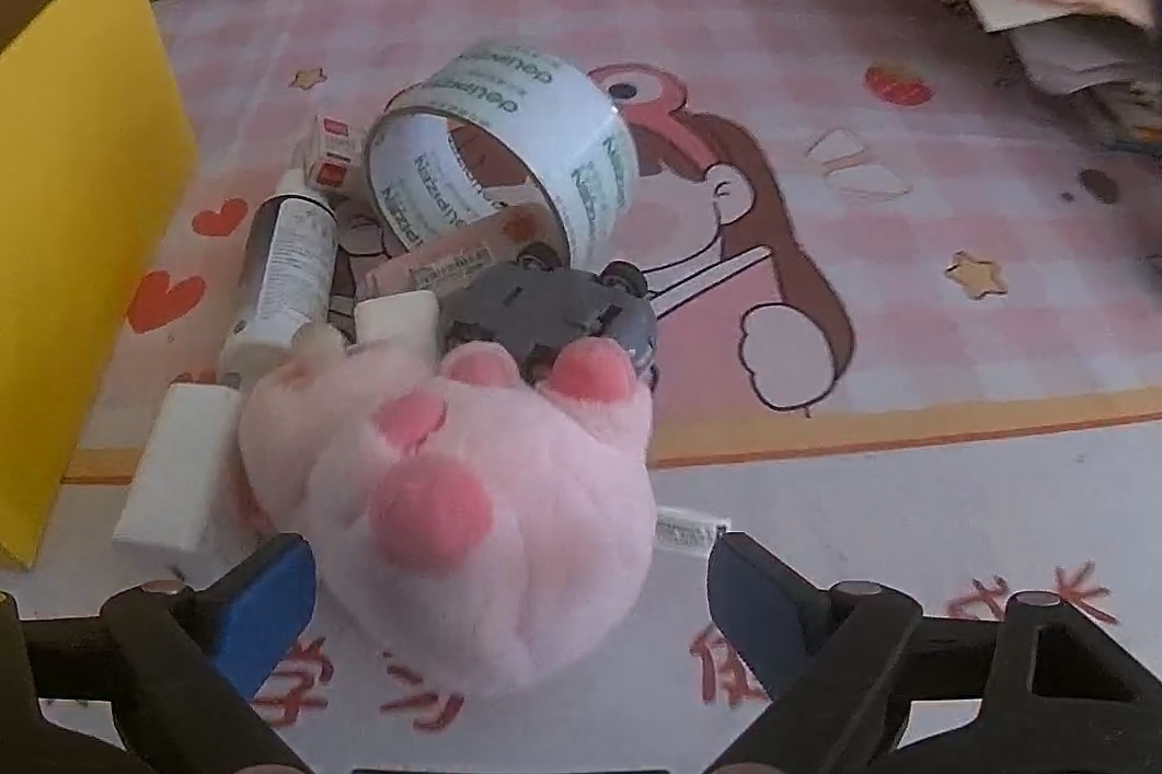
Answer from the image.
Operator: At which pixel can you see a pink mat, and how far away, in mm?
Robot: (919,392), 253 mm
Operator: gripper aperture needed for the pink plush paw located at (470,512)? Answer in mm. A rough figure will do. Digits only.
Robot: 23
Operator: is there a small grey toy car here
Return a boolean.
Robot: true
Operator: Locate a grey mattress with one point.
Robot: grey mattress not found
